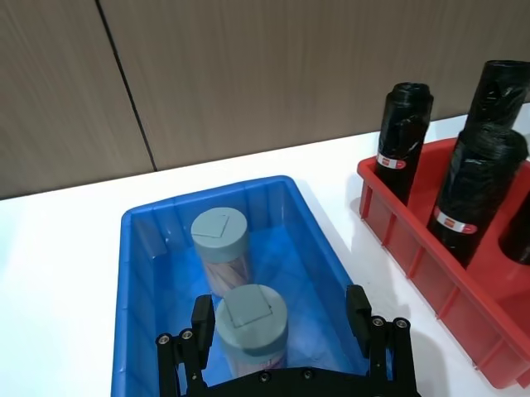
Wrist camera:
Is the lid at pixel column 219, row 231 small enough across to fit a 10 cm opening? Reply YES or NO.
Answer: YES
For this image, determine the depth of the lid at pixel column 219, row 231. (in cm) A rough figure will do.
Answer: Somewhere near 28 cm.
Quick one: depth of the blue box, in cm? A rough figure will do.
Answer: Around 34 cm.
